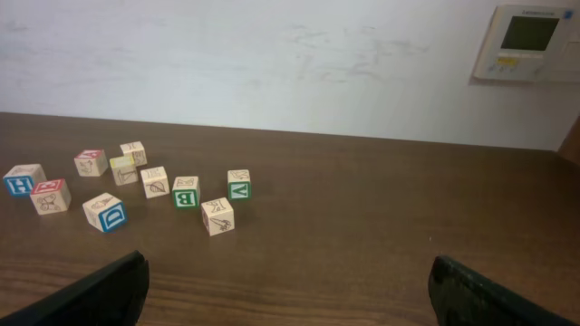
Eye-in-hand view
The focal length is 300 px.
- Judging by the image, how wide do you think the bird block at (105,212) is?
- It's about 44 millimeters across.
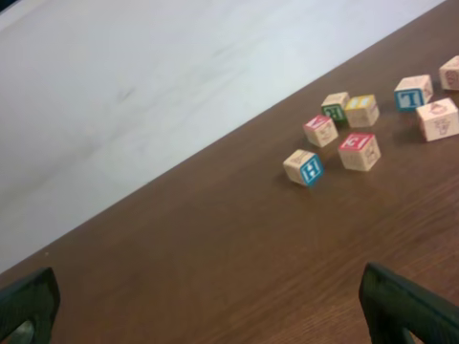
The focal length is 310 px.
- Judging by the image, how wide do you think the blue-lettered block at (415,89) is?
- It's about 43 millimeters across.
